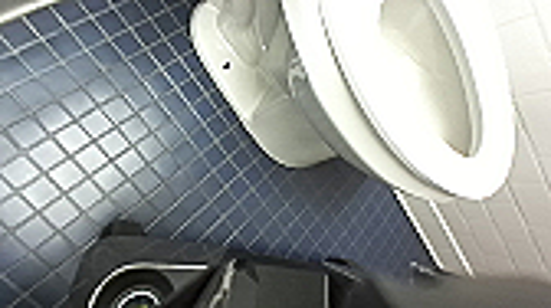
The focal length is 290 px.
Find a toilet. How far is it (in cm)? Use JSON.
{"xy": [359, 80], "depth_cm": 36.6}
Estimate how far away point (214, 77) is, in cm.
68.9
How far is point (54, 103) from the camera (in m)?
0.577
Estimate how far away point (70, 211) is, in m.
0.570
